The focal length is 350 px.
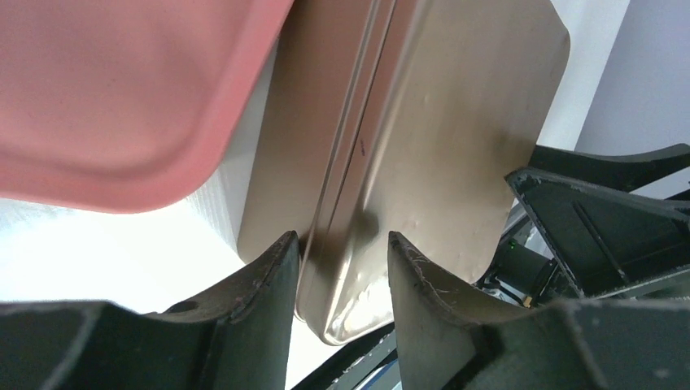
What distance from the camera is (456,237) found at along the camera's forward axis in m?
0.210

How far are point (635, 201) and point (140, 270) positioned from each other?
244 millimetres

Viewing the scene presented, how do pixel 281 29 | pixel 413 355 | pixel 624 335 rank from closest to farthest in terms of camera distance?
pixel 624 335 < pixel 413 355 < pixel 281 29

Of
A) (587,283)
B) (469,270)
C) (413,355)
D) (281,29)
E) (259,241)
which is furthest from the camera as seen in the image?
(469,270)

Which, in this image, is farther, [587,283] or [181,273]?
[587,283]

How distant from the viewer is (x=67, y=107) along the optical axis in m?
0.113

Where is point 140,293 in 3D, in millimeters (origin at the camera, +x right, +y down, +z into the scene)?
(-94, 44, 159)

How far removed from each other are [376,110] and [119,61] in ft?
0.294

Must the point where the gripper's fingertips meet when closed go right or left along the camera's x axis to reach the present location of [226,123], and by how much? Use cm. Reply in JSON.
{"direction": "left", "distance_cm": 4.9}

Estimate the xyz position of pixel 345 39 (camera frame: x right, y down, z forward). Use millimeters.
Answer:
(0, -58, 128)

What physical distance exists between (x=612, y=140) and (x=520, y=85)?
577 mm

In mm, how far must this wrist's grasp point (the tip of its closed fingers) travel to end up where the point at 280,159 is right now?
45

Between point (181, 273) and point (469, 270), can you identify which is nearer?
point (181, 273)

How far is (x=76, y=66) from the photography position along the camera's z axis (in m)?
0.110

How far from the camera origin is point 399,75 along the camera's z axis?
0.122m

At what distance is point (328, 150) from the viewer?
136mm

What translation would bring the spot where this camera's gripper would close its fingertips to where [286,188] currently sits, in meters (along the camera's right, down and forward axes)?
(-0.025, -0.021, 0.006)

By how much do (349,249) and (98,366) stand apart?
0.109 m

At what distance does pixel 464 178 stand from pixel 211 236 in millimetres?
135

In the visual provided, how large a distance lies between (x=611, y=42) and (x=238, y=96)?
2.015 feet

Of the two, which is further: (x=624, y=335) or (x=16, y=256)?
(x=16, y=256)

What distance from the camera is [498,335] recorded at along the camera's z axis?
4.4 cm

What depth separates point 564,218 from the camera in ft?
0.642

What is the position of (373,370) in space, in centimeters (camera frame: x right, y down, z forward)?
(2.9, 19.1, 38.3)

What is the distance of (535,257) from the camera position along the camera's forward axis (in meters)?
0.487

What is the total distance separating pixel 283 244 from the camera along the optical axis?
0.124 m

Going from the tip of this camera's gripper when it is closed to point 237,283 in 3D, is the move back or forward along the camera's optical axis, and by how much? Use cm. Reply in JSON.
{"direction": "back", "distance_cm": 6.1}
